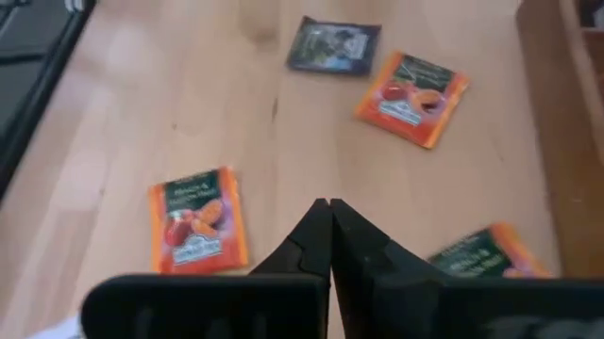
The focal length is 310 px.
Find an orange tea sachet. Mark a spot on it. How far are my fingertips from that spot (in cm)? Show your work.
Where the fingertips would meet: pixel (330, 220), depth ≈ 10.9 cm
Orange tea sachet: pixel (200, 248), depth ≈ 20.6 cm
Forward = object depth - fingertip depth = 20.6 - 10.9 = 9.7 cm
Right of the fingertips ≈ -7.8 cm
Down from the fingertips ≈ 3.6 cm
Straight-line distance = sqrt(forward^2 + right^2 + down^2) = sqrt(9.7^2 + (-7.8)^2 + 3.6^2) = 13.0 cm
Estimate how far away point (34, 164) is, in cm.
26.7
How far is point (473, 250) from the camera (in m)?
0.186
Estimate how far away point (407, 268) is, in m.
0.063
